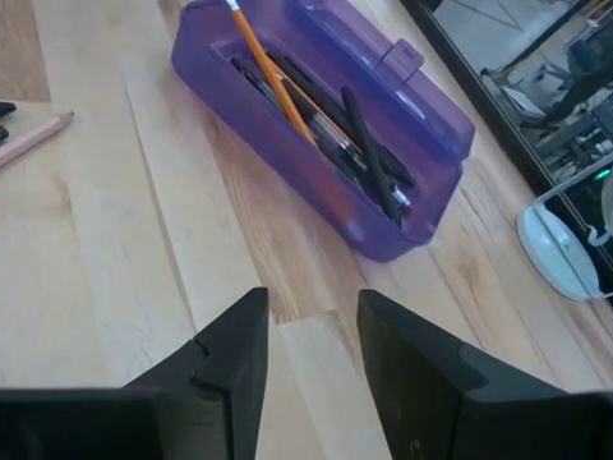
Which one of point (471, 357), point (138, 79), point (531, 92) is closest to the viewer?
point (471, 357)

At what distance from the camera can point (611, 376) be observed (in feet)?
1.247

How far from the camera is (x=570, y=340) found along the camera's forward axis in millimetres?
374

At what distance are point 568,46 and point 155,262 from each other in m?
3.831

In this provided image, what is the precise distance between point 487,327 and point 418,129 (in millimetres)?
168

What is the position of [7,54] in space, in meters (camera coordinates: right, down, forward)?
(-0.165, -0.097, 0.215)

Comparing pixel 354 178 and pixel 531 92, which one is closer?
pixel 354 178

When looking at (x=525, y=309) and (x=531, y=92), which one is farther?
(x=531, y=92)

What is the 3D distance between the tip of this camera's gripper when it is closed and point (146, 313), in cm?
10.9

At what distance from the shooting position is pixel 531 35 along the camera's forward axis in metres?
3.440

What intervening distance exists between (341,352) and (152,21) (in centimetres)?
26.6

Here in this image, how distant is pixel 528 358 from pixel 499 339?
0.097 ft

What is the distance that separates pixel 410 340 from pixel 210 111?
0.790 ft

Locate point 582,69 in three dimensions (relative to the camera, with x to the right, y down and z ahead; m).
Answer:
(1.957, -1.140, 3.080)

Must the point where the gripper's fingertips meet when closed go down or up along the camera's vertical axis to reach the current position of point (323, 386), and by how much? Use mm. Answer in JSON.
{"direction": "down", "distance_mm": 63}

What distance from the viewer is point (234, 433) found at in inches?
2.42

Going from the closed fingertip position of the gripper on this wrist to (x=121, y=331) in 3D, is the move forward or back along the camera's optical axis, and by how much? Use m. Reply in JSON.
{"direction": "forward", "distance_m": 0.066}

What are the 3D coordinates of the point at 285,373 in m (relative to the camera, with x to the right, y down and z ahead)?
(-0.011, 0.073, 0.209)

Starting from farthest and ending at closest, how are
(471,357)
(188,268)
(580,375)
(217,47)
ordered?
(580,375) → (217,47) → (188,268) → (471,357)

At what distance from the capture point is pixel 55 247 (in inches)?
7.00

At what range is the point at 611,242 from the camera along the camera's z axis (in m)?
0.465

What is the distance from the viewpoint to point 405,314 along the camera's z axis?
3.52 inches

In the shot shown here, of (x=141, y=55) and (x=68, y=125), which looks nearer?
(x=68, y=125)

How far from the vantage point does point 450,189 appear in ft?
1.049

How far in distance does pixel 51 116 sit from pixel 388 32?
0.445 m

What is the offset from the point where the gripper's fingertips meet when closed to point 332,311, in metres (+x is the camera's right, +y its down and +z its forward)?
(0.013, 0.029, 0.138)

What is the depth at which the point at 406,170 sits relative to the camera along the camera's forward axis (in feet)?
1.172
